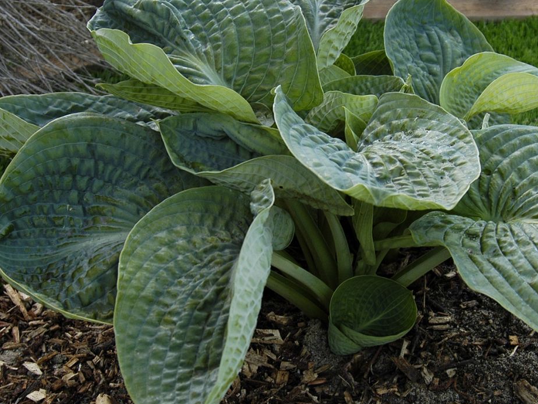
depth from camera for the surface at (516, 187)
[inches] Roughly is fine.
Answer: 43
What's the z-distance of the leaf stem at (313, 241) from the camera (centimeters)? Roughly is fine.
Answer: 121
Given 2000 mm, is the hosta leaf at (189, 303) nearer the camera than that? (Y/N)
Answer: Y
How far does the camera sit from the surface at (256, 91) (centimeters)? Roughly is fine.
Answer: 111
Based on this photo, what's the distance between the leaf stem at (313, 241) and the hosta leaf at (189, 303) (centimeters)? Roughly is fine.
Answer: 26
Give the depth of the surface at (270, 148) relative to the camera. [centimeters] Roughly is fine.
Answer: 108
